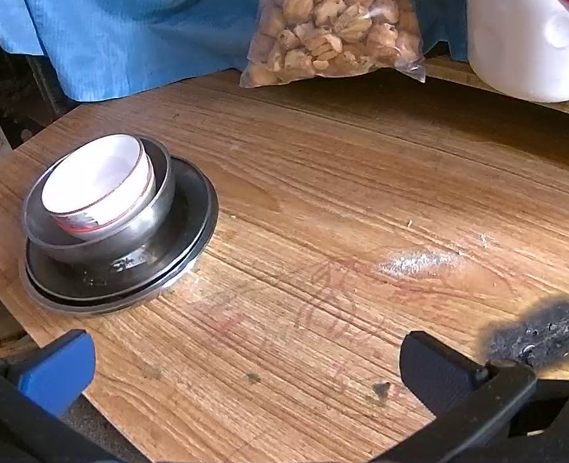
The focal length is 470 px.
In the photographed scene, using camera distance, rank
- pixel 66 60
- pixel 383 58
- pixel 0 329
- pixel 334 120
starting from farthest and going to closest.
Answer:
pixel 0 329 > pixel 66 60 > pixel 334 120 > pixel 383 58

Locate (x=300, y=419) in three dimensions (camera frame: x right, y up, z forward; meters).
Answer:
(0.010, -0.103, 0.250)

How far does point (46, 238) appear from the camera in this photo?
12.30 inches

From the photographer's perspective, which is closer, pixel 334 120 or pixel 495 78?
pixel 495 78

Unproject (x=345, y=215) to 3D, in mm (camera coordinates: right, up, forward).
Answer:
(46, 12, 362)

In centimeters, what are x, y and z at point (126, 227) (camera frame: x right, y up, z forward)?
(-10.4, 0.3, 30.5)

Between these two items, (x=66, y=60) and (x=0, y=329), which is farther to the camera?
(x=0, y=329)

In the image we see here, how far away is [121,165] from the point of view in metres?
0.329

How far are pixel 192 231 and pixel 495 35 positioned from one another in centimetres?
26.1

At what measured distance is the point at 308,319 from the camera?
298mm

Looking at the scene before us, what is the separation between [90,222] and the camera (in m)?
0.306

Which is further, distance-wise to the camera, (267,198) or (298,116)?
(298,116)

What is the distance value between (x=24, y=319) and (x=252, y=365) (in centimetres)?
18.9

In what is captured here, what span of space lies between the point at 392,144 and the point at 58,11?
419 mm

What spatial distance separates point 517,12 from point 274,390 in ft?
0.954

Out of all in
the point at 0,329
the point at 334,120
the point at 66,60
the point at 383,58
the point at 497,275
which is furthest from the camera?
the point at 0,329

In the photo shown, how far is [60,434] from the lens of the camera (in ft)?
0.203

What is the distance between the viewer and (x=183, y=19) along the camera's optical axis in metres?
0.554

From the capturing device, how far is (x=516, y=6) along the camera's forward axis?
0.272m

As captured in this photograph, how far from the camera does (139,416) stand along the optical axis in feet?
0.859

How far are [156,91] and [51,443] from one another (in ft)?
1.846

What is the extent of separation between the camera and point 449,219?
1.116ft

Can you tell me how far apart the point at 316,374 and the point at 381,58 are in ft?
0.807
